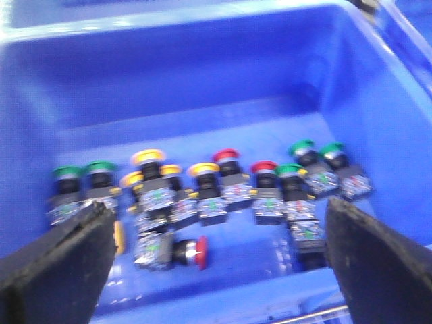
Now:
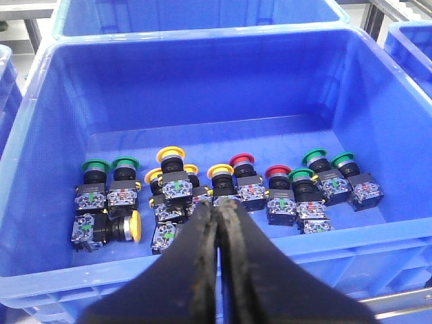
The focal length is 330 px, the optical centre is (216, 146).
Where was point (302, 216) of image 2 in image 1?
[290, 217]
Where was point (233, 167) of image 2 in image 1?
[217, 163]
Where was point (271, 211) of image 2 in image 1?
[257, 213]
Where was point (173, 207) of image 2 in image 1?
[156, 216]
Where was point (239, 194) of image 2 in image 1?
[224, 195]
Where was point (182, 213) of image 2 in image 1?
[165, 221]
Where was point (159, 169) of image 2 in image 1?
[138, 173]
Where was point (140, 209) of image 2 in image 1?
[122, 216]
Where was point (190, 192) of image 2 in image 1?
[171, 201]
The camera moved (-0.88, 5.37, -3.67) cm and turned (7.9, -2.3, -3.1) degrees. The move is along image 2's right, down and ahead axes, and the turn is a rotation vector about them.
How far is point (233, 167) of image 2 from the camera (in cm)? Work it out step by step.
Same point in image 1: (217, 163)
Lens distortion: small
With the camera's turn undone = (217, 163) rotated by (-7.9, 2.3, 3.1) degrees = (228, 210)
Shift in y = 210 - 167 = 43 px
Pixels from centre = 210 - 146 = 64 px
Depth = (focal length × move down - pixels from centre × move ahead) / shift = (330 × 5.37 - 64 × (-3.67)) / 43 = (1772.1 - (-234.88)) / 43 = 2006.98 / 43 = 46.7 cm
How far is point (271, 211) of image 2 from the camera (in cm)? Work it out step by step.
Same point in image 1: (257, 213)
Lens distortion: small
With the camera's turn undone = (257, 213) rotated by (-7.9, 2.3, 3.1) degrees = (267, 265)
Shift in y = 265 - 211 = 54 px
Pixels from centre = 265 - 146 = 119 px
Depth = (focal length × move down - pixels from centre × move ahead) / shift = (330 × 5.37 - 119 × (-3.67)) / 54 = (1772.1 - (-436.73)) / 54 = 2208.83 / 54 = 40.9 cm
